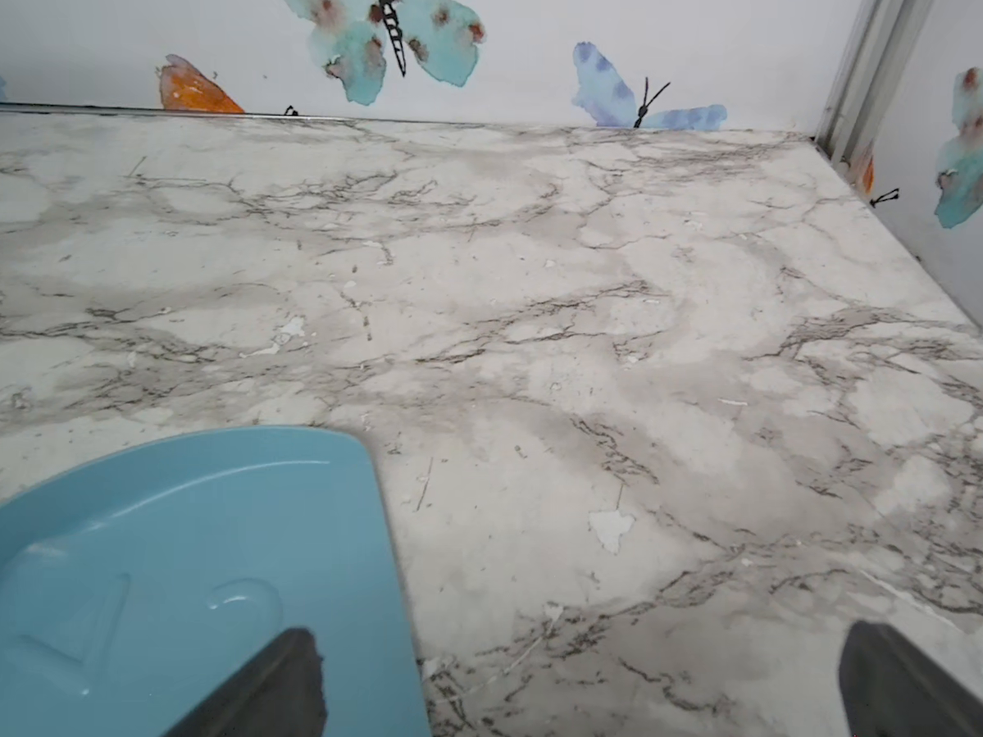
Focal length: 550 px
The distance separating the blue dustpan from the fingertips is 16.4 cm.
